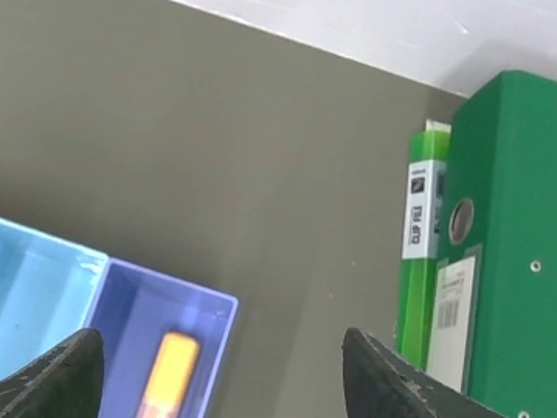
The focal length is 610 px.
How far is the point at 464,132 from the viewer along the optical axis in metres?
0.413

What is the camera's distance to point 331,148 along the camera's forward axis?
44.3 centimetres

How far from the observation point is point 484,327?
0.331m

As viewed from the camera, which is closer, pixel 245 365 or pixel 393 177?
pixel 245 365

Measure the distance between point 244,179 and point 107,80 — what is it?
0.120 m

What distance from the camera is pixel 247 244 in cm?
41.2

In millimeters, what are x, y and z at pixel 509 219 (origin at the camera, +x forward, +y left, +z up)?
(349, -129, -7)

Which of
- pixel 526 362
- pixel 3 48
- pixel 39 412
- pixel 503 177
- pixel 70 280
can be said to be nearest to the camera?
pixel 39 412

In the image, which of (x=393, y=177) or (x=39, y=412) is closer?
(x=39, y=412)

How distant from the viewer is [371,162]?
445mm

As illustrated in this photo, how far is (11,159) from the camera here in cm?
40.3

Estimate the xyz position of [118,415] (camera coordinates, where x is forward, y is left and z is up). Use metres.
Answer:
(0.362, 0.099, -0.128)

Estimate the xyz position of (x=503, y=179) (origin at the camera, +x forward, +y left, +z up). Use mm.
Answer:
(356, -127, 16)

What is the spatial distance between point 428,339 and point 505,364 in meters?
0.071

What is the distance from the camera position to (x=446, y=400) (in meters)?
0.098

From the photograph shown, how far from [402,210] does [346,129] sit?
71mm

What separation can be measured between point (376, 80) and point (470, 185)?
0.124m

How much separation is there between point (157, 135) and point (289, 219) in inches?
4.27

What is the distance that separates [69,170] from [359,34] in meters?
0.222

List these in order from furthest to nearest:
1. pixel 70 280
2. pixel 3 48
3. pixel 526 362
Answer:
pixel 3 48, pixel 70 280, pixel 526 362

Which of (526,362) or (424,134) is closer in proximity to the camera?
(526,362)

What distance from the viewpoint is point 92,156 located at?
413mm

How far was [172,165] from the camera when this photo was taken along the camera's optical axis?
420 mm
